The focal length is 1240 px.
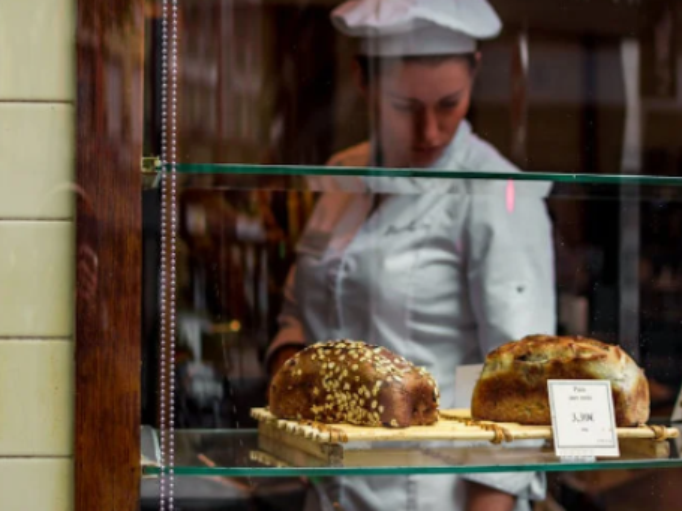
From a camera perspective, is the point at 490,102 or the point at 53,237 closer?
the point at 53,237

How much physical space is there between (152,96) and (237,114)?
37 cm

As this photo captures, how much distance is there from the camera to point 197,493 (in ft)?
5.22

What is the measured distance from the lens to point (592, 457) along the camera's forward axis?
1455 millimetres

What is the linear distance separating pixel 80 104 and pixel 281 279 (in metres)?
0.57

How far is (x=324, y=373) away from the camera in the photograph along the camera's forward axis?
5.12ft

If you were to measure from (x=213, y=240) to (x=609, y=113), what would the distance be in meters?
0.64

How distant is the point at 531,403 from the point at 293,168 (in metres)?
0.42

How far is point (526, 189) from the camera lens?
1863mm

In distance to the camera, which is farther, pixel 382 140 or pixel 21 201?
pixel 382 140

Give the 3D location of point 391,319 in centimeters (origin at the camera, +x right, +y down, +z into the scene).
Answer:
(8, 10, 191)

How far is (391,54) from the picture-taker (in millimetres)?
1878

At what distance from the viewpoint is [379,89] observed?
1864mm

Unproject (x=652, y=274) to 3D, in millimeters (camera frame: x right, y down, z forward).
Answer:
(472, 29, 1891)

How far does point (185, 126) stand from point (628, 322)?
2.49ft

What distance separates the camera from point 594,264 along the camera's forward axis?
1.89m

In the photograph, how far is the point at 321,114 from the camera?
1.83 meters

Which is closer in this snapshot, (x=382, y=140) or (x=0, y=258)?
(x=0, y=258)

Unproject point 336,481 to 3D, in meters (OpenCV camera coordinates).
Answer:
(-0.01, 0.32, 1.74)

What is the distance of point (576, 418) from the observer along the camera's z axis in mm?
1486

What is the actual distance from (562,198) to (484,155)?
0.44 ft
